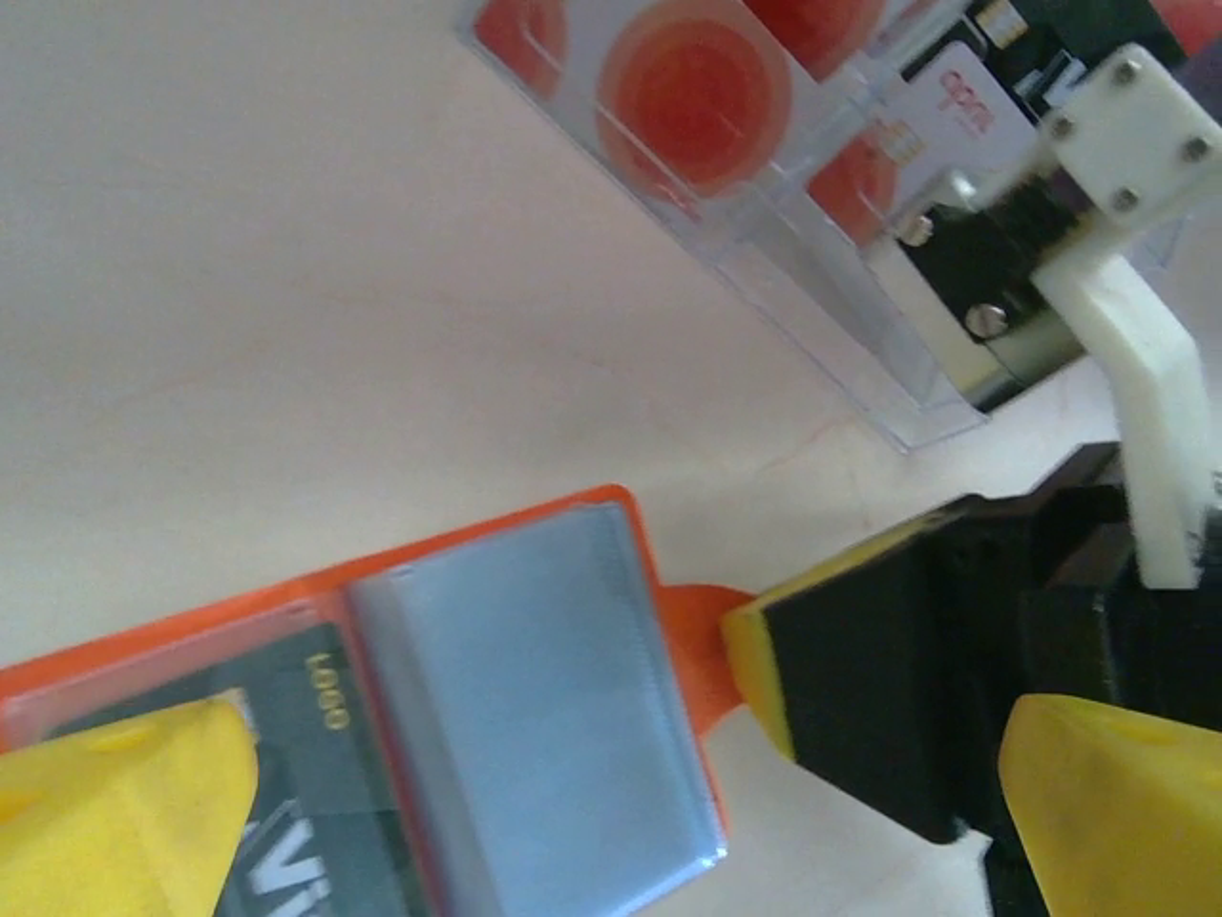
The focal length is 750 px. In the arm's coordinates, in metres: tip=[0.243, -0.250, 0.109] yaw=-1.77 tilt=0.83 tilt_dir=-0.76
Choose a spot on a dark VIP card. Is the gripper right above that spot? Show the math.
Dark VIP card: pixel (325, 845)
Spot straight below the gripper: (434, 692)
Gap right in the image ≈ -0.021 m
Gap up in the image ≈ -0.029 m
Image right, in the arm's axes = (cos(yaw), sin(yaw)) = (cos(-1.77), sin(-1.77)) = (-0.198, -0.980)
Image up, in the arm's axes = (-sin(yaw), cos(yaw)) = (0.980, -0.198)
Move = gap right · image right + gap up · image up = -0.021 · (-0.198, -0.980) + (-0.029) · (0.980, -0.198) = (-0.024, 0.026) m
New position = tip + move = (0.243, -0.250) + (-0.024, 0.026) = (0.219, -0.224) m
Distance to move = √((-0.024)² + 0.026²) = 0.035 m
Lined up (within 0.02 m)? 0.035 ≥ 0.02, so no
